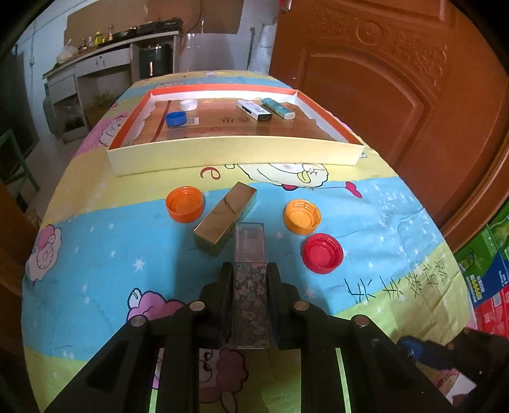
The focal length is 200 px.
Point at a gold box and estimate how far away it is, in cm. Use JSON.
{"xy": [224, 219], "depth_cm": 13.5}
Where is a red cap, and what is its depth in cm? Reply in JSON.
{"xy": [322, 253], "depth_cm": 14.1}
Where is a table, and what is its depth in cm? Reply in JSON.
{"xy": [95, 241], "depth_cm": 12.2}
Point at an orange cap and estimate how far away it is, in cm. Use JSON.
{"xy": [185, 203], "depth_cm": 14.9}
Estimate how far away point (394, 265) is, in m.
0.146
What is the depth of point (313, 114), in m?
0.312
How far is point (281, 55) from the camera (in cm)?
60.2
